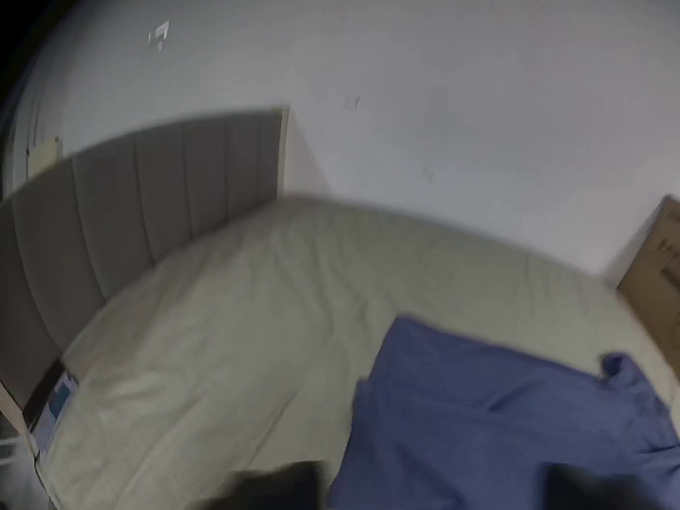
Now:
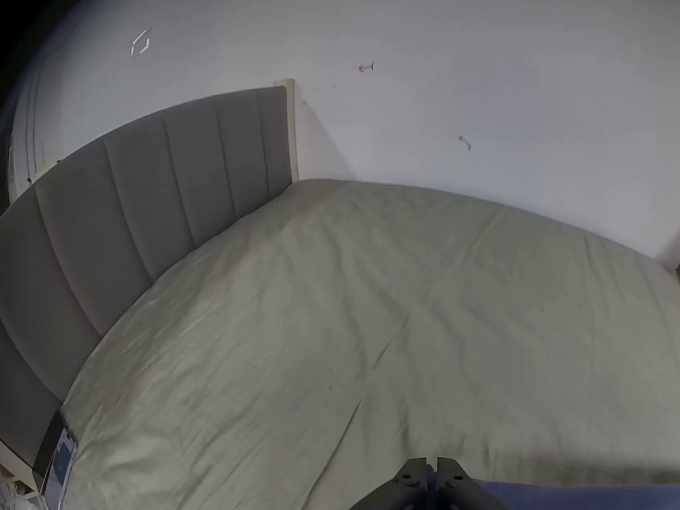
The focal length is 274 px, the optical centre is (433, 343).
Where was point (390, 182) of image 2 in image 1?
[362, 203]
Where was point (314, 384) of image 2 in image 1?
[294, 339]
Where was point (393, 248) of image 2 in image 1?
[359, 254]
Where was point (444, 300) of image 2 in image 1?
[395, 292]
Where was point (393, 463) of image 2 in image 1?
[347, 390]
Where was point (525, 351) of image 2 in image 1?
[454, 329]
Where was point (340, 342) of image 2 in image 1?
[315, 313]
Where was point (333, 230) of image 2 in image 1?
[312, 237]
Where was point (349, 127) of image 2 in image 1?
[332, 150]
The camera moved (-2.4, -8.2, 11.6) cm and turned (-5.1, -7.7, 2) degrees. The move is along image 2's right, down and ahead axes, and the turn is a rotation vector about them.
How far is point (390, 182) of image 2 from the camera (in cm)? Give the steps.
Same point in image 1: (362, 203)
Lens distortion: too large to triangulate
Estimated depth ≈ 81.4 cm
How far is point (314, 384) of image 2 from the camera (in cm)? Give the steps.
Same point in image 1: (294, 339)
Lens distortion: too large to triangulate
Estimated depth ≈ 28.9 cm
